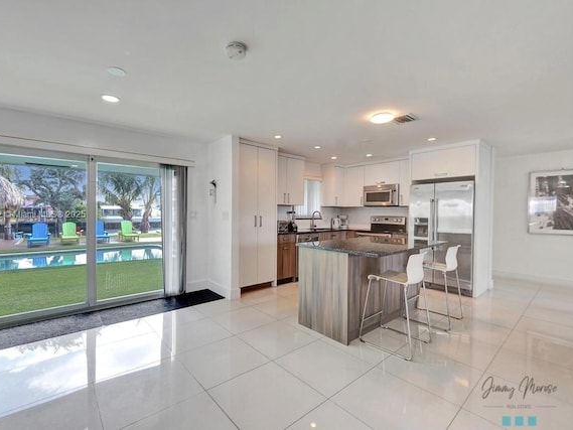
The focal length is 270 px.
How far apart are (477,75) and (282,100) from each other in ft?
5.43

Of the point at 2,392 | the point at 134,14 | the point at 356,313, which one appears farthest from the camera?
the point at 356,313

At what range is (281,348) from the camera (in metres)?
2.65

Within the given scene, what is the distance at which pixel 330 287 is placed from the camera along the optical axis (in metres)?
2.93

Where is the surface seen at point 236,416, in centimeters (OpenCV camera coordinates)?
(-33, 132, 177)

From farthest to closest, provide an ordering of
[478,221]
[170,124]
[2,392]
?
[478,221] > [170,124] > [2,392]

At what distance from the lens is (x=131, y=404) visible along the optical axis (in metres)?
1.85

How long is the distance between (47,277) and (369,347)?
4.01 m

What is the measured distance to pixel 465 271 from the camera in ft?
14.5

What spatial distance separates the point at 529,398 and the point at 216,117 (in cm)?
381

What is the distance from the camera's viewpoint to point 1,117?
290 centimetres

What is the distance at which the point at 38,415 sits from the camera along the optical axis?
172cm

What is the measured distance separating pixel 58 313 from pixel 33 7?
3.40m

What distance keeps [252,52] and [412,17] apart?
3.33ft

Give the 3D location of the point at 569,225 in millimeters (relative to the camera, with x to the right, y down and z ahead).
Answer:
(4949, 177, 4939)

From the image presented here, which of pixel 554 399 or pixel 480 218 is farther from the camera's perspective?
pixel 480 218

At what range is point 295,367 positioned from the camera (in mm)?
2350

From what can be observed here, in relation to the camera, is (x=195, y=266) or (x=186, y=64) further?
(x=195, y=266)

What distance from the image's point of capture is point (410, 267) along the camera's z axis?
2.66m

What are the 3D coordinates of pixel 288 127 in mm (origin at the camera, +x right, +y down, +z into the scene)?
(21, -1176, 3646)

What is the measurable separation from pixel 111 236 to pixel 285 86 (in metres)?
3.23

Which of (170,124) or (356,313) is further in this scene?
(170,124)

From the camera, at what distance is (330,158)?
18.9ft
